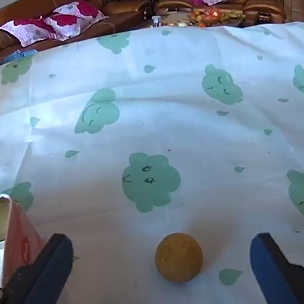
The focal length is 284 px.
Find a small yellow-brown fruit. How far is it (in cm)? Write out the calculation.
Pixel: (178, 257)
Opposite edges: (154, 257), (203, 257)
Size in pixels = 203 - 154 = 49 px
Physical size ≈ 2.6 cm
Depth = focal length × physical size / size in pixels = 284 × 2.6 / 49 = 15.1 cm
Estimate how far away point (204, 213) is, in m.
0.186
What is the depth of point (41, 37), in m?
1.973
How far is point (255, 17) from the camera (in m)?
2.660
